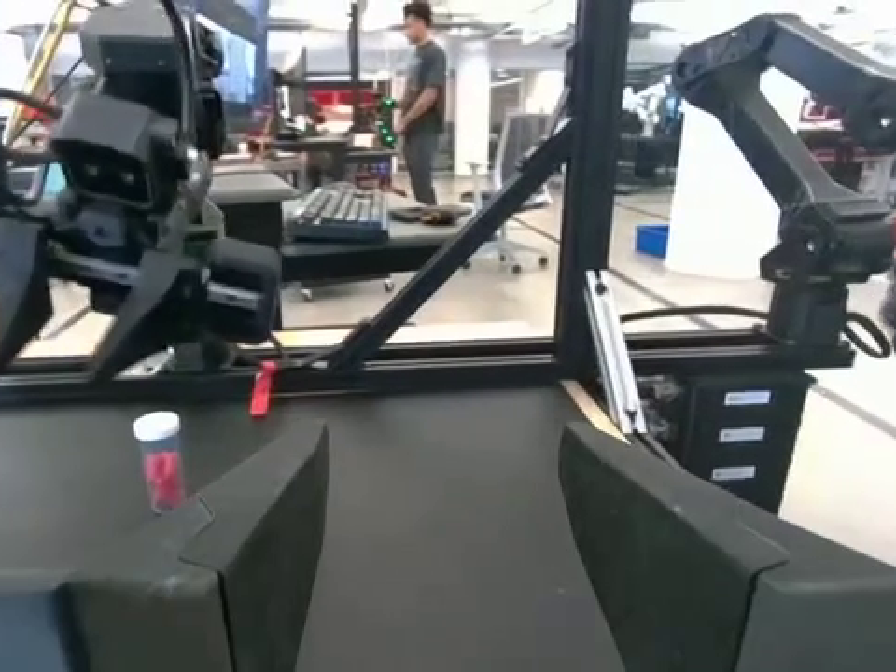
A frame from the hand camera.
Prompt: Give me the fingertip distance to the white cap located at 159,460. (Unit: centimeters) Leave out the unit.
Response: 31.3

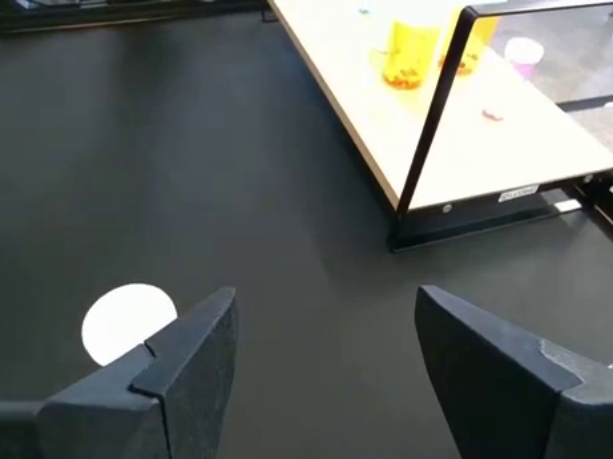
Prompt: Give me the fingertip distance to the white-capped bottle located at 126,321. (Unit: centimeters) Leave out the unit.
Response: 21.6

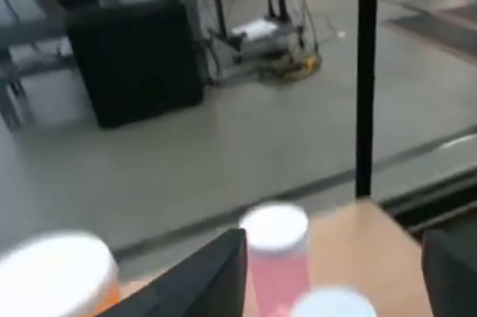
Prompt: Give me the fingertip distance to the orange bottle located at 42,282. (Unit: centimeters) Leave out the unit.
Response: 10.2

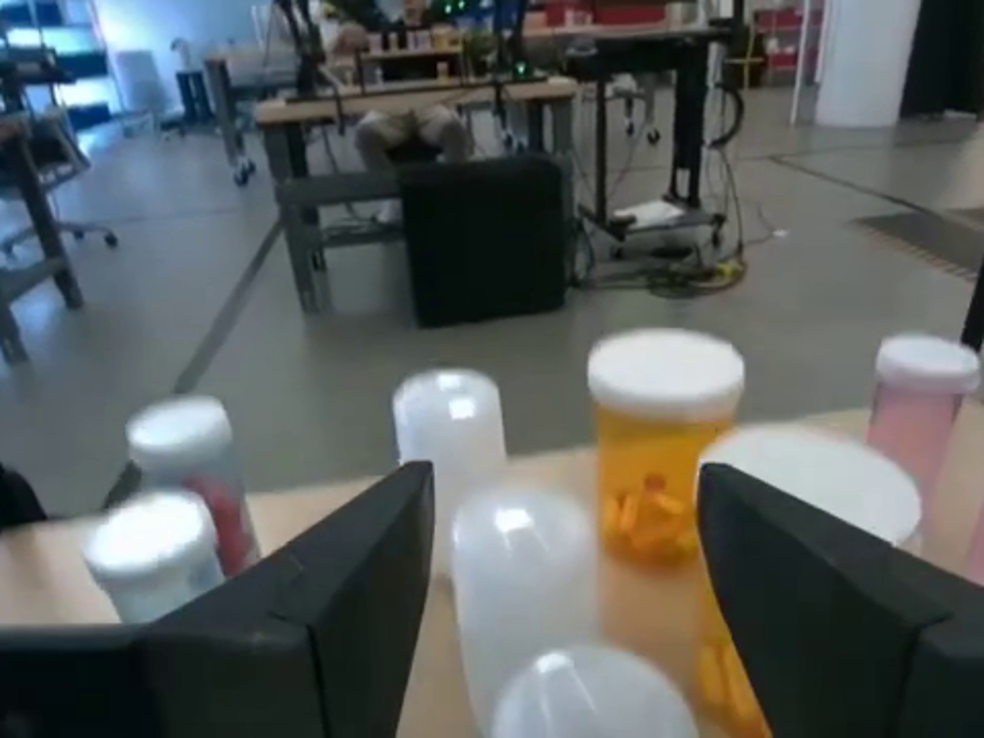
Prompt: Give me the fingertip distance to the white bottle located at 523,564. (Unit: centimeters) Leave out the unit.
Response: 3.7

